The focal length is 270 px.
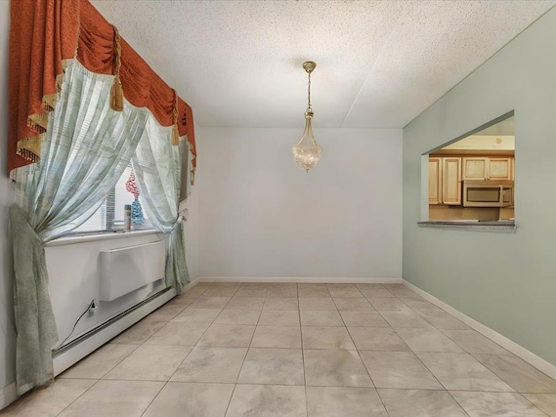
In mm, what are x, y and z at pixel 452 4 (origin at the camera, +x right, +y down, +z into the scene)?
(1210, -1410, 1851)

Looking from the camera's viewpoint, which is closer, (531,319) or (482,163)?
(531,319)

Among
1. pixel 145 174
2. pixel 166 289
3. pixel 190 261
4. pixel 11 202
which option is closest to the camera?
pixel 11 202

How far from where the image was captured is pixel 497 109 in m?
2.32

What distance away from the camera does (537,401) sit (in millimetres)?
1551

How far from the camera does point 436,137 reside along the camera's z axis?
11.1 feet

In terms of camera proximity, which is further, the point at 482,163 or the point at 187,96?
the point at 482,163

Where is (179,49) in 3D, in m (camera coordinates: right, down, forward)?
(-0.87, -1.41, 2.48)

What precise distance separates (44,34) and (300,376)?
8.32 ft

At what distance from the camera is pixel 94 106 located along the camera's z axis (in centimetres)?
196

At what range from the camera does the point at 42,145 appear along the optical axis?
5.26ft

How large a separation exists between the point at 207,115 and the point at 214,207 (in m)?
1.45

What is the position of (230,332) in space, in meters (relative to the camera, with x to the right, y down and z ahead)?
(-0.44, 1.15, 2.57)

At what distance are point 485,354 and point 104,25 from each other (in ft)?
12.5

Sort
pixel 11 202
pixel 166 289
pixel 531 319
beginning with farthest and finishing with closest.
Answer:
pixel 166 289, pixel 531 319, pixel 11 202

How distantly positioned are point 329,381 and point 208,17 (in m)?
2.70

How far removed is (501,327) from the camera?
7.38 feet

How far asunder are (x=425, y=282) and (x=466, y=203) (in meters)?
2.16

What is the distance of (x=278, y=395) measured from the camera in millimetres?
1651

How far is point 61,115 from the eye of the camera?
1.67 meters

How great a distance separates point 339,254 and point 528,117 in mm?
3017

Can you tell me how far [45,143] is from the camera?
1.62 metres

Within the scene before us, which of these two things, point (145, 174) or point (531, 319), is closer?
point (531, 319)
